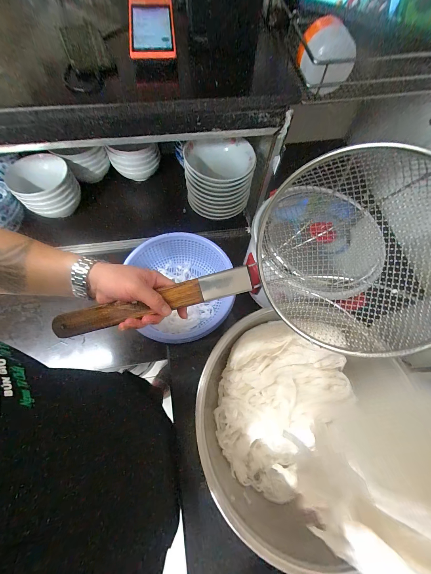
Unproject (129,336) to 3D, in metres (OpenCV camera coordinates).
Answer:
(-0.248, 0.143, 0.670)

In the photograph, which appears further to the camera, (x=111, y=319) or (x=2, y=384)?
(x=111, y=319)

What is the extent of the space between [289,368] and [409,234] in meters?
0.34

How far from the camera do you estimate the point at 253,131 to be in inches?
19.34

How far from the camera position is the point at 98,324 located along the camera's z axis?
32.7 cm

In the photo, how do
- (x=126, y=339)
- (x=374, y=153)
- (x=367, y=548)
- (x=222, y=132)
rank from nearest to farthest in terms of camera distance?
1. (x=367, y=548)
2. (x=374, y=153)
3. (x=222, y=132)
4. (x=126, y=339)

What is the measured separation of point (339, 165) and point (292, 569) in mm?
523

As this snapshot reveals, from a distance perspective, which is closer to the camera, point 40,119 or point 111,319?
point 111,319

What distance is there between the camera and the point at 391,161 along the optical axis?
0.21 meters

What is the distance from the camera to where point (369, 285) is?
285 mm

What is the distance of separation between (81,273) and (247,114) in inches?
16.76

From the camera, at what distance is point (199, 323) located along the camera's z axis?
631mm

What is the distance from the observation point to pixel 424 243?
0.23 meters

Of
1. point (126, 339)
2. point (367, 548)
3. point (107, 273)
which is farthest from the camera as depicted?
point (126, 339)

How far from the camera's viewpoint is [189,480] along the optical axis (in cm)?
56.4

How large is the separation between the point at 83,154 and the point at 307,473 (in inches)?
37.11

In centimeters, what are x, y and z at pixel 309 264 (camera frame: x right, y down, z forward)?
(13.0, -3.2, 32.3)

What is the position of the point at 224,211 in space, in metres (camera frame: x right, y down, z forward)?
(0.029, -0.237, 0.734)

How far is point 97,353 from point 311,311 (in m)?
0.59

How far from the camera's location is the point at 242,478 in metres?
0.43

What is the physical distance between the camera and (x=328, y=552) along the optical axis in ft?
1.17

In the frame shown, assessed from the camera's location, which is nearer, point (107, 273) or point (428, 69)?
point (107, 273)

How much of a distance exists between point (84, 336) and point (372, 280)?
68.0 centimetres
